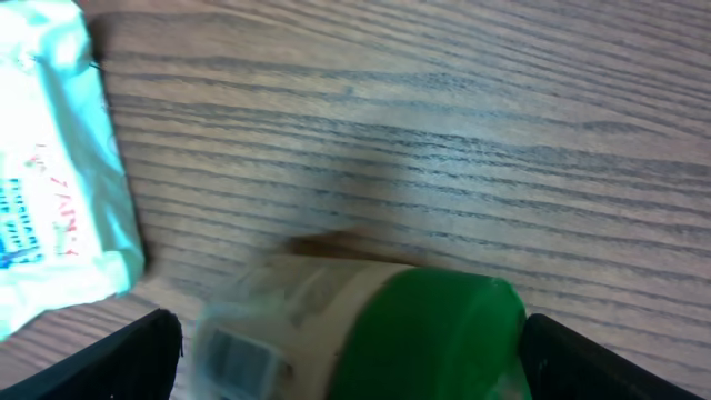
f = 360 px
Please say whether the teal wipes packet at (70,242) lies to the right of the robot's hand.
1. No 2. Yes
1
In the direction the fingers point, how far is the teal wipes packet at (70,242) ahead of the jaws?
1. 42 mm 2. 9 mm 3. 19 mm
1
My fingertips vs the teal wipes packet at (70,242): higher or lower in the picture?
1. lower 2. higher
1
